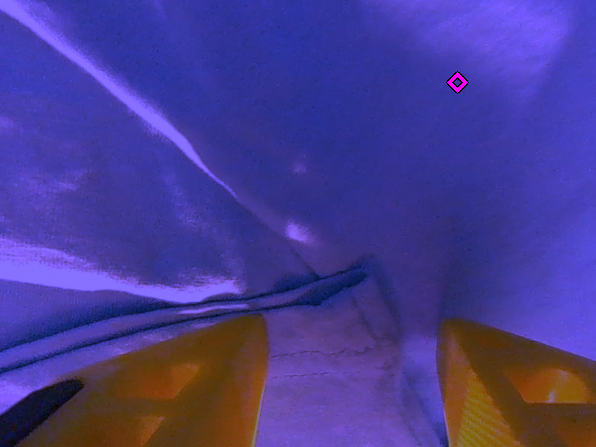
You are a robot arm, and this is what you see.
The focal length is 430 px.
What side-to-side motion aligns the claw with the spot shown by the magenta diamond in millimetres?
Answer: right: 17mm
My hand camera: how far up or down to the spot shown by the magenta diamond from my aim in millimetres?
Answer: up: 55mm
